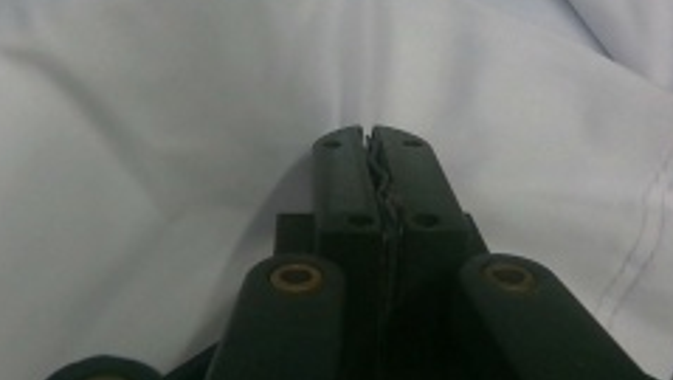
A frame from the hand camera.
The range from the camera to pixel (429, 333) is 82 mm.
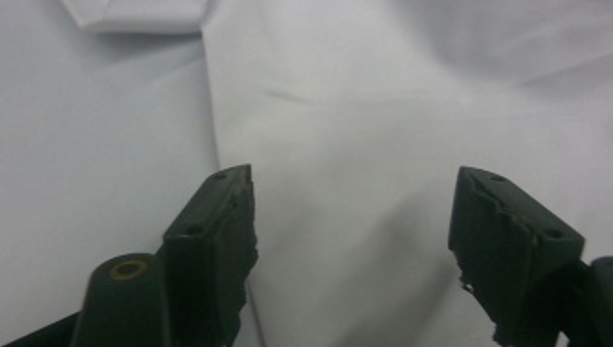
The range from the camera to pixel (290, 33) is 149 mm.
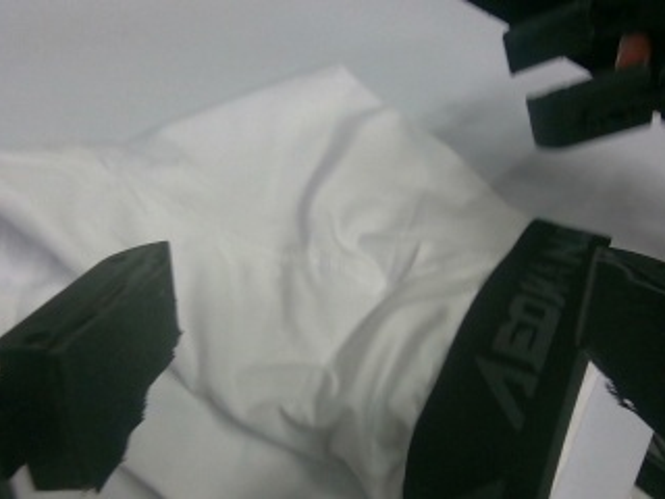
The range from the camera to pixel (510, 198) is 258 mm.
